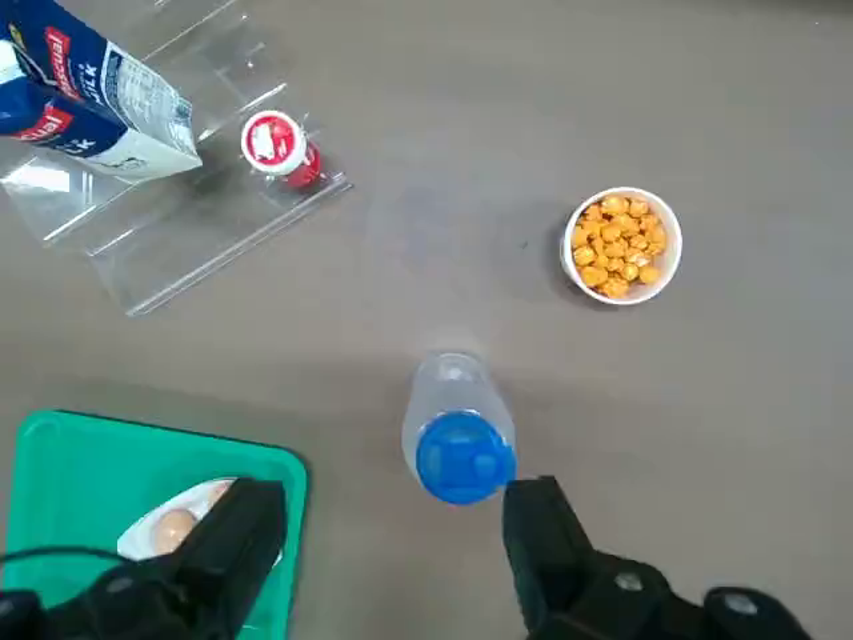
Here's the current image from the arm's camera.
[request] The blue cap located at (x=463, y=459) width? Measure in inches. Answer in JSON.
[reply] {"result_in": 2.5}
